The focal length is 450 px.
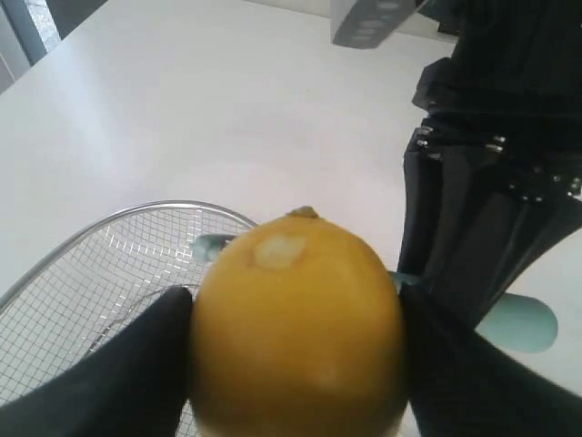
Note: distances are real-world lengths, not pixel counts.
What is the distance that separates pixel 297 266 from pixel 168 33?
62.7 centimetres

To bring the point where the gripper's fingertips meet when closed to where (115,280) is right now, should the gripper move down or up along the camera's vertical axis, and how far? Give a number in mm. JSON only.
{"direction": "down", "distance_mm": 34}

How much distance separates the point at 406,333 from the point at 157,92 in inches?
20.14

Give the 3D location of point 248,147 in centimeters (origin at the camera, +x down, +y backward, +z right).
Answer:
(-5.6, -49.5, -4.5)

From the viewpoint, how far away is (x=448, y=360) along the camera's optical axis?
8.5cm

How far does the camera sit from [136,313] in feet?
1.174

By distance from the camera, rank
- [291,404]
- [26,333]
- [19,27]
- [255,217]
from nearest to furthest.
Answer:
[291,404]
[26,333]
[255,217]
[19,27]

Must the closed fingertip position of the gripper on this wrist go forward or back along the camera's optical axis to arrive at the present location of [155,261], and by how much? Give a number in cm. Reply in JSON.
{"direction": "forward", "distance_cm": 24.8}

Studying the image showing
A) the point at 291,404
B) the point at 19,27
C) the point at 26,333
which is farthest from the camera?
the point at 19,27

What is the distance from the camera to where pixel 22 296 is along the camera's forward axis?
1.068ft

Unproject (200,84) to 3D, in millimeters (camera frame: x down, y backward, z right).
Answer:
(-144, -568, -112)

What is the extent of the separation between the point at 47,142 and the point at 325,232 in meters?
0.476

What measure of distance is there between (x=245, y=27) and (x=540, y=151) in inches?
23.26

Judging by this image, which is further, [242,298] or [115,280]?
[115,280]

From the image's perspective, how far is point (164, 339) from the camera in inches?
3.68

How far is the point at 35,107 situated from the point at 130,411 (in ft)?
1.804

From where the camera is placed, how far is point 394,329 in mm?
99

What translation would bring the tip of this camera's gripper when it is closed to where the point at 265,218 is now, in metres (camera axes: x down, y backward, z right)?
(-0.012, -0.311, -0.024)

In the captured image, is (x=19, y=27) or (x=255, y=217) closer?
(x=255, y=217)

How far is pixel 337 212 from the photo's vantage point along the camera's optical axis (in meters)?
0.438

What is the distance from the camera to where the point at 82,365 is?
0.259 ft

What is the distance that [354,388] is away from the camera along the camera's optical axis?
3.49 inches

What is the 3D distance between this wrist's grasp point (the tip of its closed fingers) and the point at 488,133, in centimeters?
8.2

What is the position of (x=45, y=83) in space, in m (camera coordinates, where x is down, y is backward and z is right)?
(-0.144, -0.565, -0.304)

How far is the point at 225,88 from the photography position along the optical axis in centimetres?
56.2
